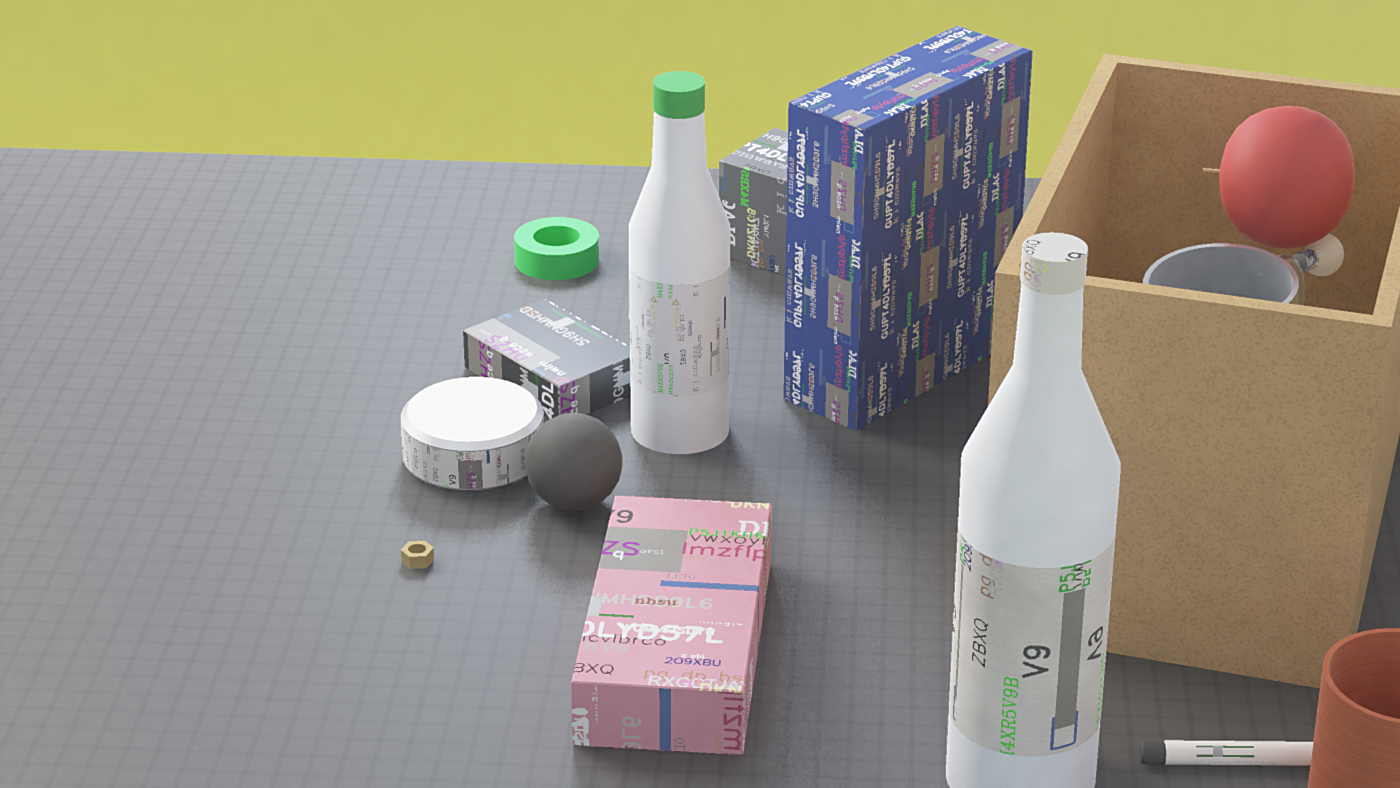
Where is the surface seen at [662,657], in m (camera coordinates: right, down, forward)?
(-0.019, 0.136, 1.547)

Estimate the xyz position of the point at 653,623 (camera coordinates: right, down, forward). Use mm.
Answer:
(-24, 121, 1574)

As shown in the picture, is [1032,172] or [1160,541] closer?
[1160,541]

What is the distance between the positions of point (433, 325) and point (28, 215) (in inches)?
13.31

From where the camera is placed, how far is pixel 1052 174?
1.64 metres

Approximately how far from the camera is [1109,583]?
1451 mm

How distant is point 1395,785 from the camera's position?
143.0 cm

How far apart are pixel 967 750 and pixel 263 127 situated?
3023 millimetres

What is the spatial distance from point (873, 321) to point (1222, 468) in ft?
1.03

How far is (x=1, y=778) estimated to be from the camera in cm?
152.3

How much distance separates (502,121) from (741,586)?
283.3cm

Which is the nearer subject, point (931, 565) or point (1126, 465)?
point (1126, 465)

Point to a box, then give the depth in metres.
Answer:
[673,627], 1.571 metres

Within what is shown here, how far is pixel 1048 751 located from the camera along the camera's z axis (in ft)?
4.83

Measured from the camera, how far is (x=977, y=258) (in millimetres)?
1866

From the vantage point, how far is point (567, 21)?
4711mm

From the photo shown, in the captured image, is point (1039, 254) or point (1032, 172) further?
point (1032, 172)

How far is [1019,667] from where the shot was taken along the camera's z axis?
1.45m
